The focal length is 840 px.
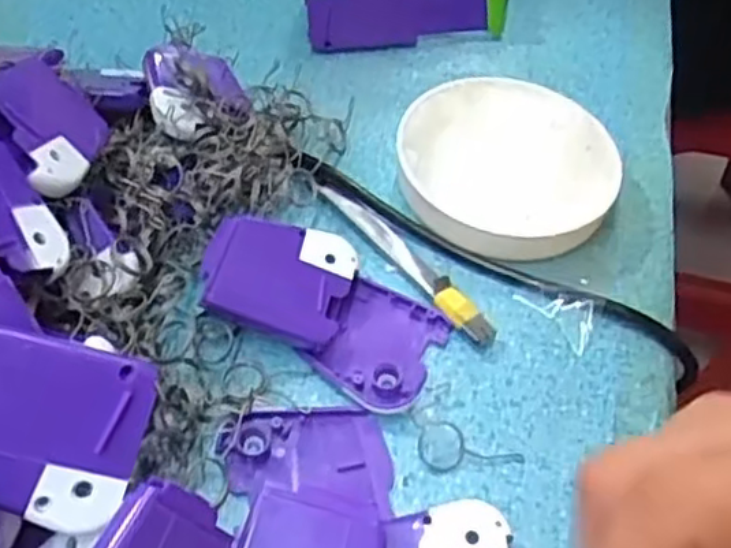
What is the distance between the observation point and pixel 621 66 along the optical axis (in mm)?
488

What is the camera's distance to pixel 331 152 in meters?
0.42

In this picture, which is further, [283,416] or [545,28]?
[545,28]

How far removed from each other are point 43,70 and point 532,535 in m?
0.27

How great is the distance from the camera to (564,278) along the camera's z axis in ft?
1.25

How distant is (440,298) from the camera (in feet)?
1.21

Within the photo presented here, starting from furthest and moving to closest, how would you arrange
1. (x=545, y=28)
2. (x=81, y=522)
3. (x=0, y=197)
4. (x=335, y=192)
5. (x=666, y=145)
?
(x=545, y=28)
(x=666, y=145)
(x=335, y=192)
(x=0, y=197)
(x=81, y=522)

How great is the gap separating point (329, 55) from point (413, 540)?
27.7cm

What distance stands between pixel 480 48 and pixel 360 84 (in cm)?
8.1

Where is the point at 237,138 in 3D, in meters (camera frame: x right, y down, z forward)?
(-0.060, -0.063, 0.387)

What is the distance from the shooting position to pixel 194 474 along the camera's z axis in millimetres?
329

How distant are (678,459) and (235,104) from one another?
0.28 m

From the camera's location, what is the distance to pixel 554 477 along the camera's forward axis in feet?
1.10

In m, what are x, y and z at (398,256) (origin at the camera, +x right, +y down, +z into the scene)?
(0.015, -0.009, 0.387)

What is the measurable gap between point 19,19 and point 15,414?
1.001 feet

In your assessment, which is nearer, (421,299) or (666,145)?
(421,299)

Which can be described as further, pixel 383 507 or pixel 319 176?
pixel 319 176

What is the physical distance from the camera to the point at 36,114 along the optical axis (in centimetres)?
32.6

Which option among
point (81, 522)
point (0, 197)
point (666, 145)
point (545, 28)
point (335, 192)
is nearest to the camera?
point (81, 522)

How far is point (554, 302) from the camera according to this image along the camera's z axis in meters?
0.37

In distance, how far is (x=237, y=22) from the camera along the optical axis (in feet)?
1.59

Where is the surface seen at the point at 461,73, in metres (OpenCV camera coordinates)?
(0.056, -0.117, 0.473)

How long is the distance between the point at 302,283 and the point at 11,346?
0.427ft
